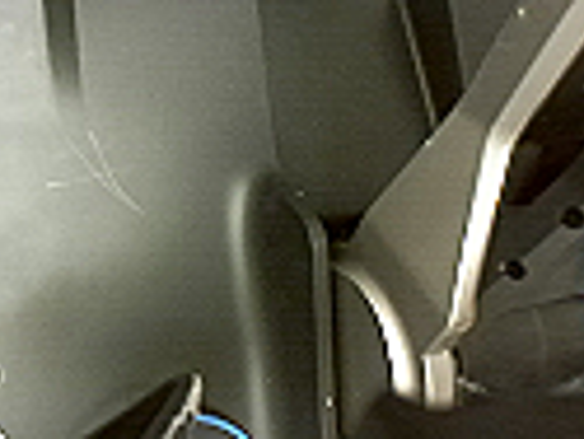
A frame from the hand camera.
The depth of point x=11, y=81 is 21.3 cm.
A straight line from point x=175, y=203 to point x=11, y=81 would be 10.9 cm long.
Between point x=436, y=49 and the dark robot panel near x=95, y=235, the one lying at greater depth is point x=436, y=49.
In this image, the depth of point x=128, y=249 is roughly 23.1 cm.
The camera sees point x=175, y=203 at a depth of 24.7 cm.
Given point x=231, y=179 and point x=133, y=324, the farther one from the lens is point x=231, y=179.
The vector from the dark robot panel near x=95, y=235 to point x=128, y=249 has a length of 1.9 cm.
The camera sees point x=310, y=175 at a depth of 32.9 cm.
